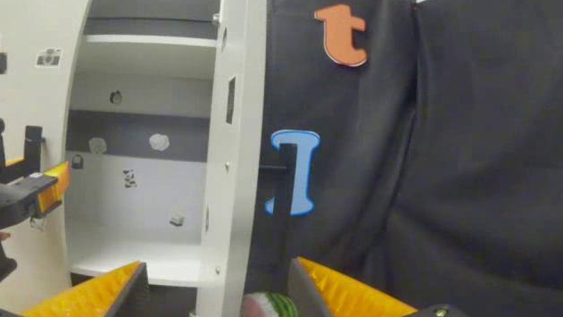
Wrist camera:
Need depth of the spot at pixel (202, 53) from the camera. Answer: Approximately 45.9 cm.
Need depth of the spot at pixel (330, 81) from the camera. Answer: Approximately 90.2 cm.
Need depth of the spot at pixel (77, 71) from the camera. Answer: Approximately 56.0 cm.
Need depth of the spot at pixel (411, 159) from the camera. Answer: Approximately 92.6 cm.
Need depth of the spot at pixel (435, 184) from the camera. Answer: Approximately 82.4 cm.
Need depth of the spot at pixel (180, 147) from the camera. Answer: Approximately 69.0 cm.
